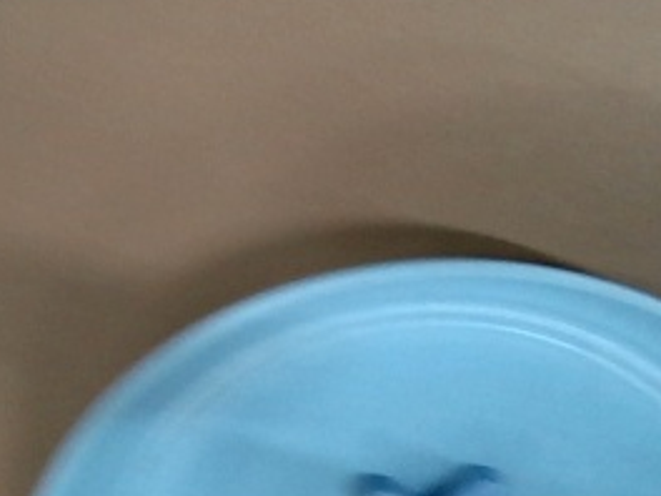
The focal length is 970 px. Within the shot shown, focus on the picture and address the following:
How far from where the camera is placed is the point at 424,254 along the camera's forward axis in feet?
0.741

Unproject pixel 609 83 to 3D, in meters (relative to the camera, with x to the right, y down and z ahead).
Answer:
(0.059, -0.035, 0.216)

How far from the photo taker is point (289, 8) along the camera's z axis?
0.686 ft

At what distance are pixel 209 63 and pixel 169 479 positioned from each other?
9.9cm

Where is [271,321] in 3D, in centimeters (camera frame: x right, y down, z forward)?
(-1.3, 1.6, 21.0)

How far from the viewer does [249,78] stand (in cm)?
21.3

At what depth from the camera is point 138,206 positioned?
8.71 inches

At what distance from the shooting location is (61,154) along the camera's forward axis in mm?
217

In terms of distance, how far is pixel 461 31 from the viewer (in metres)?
0.212

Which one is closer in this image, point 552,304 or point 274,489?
point 552,304

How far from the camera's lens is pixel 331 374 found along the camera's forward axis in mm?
227

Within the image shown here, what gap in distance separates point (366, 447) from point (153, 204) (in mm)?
76

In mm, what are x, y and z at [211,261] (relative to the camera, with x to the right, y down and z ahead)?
(-28, 3, 226)

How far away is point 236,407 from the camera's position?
0.228m

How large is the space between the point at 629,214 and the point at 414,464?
0.075 metres

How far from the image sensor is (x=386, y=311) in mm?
218

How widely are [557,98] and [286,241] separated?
67mm

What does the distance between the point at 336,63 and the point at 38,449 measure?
0.121m

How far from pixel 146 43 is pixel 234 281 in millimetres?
58
